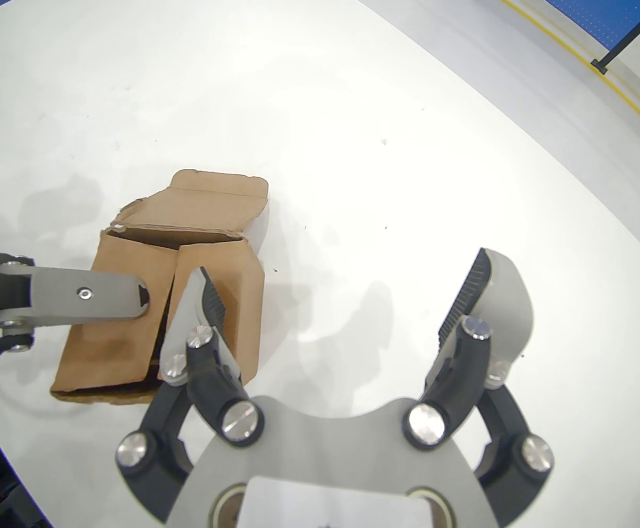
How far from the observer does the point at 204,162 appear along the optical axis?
236 millimetres

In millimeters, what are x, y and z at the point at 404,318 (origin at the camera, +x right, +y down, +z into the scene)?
(76, 47, 219)

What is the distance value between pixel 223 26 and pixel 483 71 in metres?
1.743

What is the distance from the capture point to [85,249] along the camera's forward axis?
0.657ft

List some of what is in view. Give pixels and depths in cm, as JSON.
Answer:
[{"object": "carton", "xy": [117, 265], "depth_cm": 13.3}]

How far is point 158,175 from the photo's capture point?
22.6 centimetres

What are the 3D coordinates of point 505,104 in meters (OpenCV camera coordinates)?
(1.050, -0.896, 1.288)

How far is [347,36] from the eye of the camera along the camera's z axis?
1.046 feet

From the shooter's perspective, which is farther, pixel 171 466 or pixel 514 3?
pixel 514 3

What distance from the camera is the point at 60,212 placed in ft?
0.673

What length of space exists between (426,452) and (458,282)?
214mm

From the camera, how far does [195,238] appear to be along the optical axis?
0.137m

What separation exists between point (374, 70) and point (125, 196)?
1.057 ft

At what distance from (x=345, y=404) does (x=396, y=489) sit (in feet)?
0.516

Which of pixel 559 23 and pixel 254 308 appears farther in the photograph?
pixel 559 23

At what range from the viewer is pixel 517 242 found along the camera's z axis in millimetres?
257

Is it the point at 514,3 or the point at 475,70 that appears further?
the point at 514,3

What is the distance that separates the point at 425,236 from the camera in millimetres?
245
